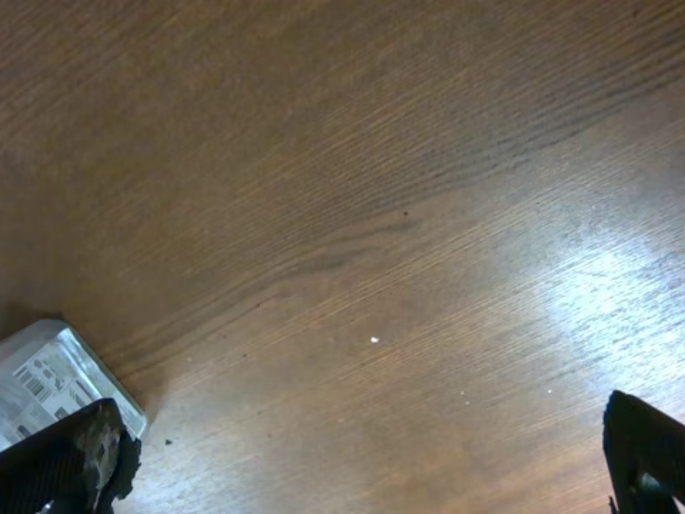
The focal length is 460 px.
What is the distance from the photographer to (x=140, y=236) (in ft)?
0.970

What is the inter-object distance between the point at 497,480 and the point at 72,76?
40.4cm

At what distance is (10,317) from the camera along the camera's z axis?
32.0 cm

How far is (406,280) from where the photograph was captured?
303mm

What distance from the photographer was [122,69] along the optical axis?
0.259 meters

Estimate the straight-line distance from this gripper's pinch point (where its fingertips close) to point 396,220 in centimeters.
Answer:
20.4

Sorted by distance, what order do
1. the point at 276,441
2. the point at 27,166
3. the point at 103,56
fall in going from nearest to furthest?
the point at 103,56
the point at 27,166
the point at 276,441

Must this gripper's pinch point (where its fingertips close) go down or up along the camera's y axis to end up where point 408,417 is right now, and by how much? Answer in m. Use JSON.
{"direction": "down", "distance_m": 0.085}

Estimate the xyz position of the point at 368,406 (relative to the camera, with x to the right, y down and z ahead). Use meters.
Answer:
(0.019, 0.110, 0.340)

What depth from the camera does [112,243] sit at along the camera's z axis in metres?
0.298

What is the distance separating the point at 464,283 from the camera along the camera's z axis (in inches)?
11.89

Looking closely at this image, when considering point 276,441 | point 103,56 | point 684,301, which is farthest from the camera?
point 276,441

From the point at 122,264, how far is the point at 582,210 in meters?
0.295

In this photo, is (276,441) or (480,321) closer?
(480,321)

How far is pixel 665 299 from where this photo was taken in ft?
0.991

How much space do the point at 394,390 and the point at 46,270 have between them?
9.89 inches

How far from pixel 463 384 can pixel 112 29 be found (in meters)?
0.313

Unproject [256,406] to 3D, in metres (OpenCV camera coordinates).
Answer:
(-0.064, 0.110, 0.343)

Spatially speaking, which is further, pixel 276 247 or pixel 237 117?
pixel 276 247

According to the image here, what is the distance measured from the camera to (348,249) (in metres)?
0.296

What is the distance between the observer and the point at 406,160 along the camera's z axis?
0.899 ft

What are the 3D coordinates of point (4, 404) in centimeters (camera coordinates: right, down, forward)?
(-18.3, 8.0, 25.1)

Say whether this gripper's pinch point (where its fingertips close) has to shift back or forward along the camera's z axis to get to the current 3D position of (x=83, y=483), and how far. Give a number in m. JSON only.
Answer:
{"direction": "back", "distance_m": 0.017}

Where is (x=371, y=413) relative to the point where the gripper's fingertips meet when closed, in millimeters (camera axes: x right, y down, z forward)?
(21, 81, 247)

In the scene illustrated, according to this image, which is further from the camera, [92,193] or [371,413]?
[371,413]

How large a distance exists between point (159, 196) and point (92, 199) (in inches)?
1.68

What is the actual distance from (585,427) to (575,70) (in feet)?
0.827
